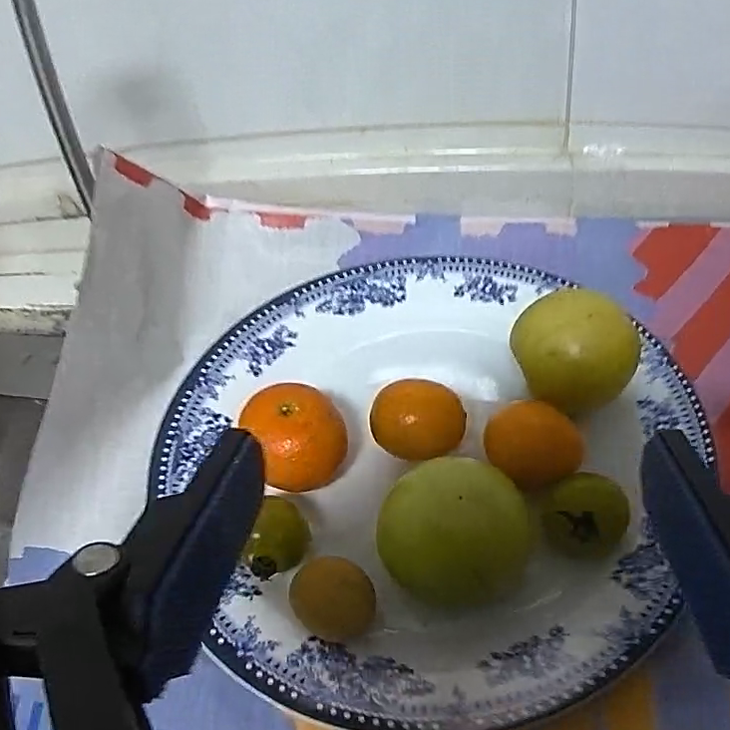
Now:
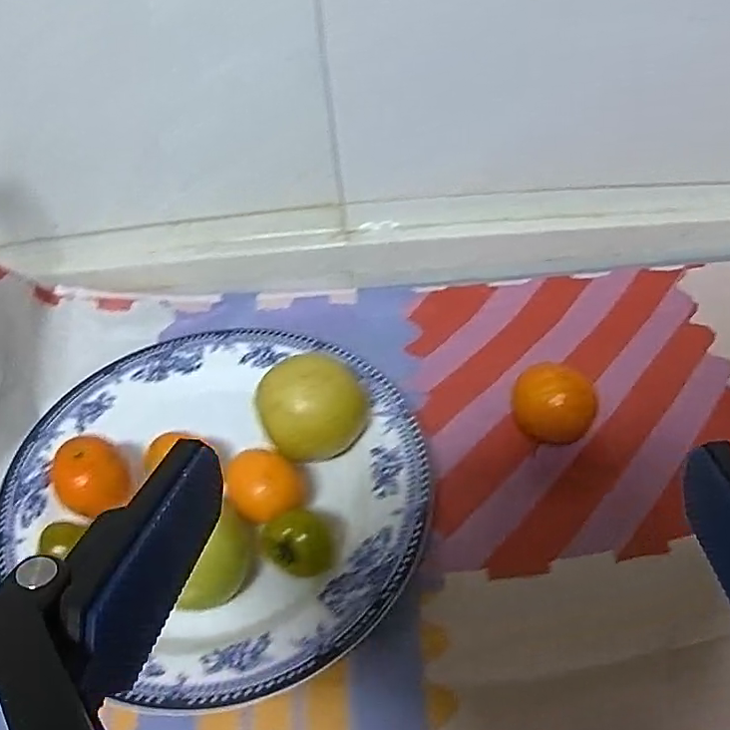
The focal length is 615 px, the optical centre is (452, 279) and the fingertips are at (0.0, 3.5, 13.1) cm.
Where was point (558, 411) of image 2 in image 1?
out of view
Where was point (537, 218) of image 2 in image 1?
out of view
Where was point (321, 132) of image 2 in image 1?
[558, 39]
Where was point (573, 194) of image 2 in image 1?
out of view
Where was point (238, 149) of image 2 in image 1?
[457, 49]
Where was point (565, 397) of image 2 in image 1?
out of view
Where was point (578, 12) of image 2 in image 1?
out of view
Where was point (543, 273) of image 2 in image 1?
out of view
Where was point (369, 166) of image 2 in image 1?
[601, 82]
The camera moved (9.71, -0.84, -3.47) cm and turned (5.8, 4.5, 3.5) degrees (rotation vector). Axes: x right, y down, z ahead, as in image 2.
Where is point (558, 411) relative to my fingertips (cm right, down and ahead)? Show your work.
Match in image 1: out of view, so can't triangulate
Estimated depth ≈ 26.7 cm
Right of the camera ≈ 4.7 cm
Down from the camera ≈ 5.9 cm
From the fingertips = (right, down, depth) − fingertips = (4.7, 5.9, 26.7) − (0.0, 3.5, 13.1) = (4.7, 2.4, 13.6) cm
If I closed now, would that point be between the fingertips? no
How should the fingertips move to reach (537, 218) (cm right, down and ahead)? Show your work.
Match in image 1: out of view, so can't triangulate
Estimated depth ≈ 37.4 cm
Right of the camera = (x − centre x) × depth / focal length = (537 − 452) × 37.4 / 615 = 5.2 cm
Down from the camera = (y − centre y) × depth / focal length = (218 − 279) × 37.4 / 615 = -3.7 cm
From the fingertips = (right, down, depth) − fingertips = (5.2, -3.7, 37.4) − (0.0, 3.5, 13.1) = (5.2, -7.2, 24.3) cm
If I closed now, would that point be between the fingertips? no
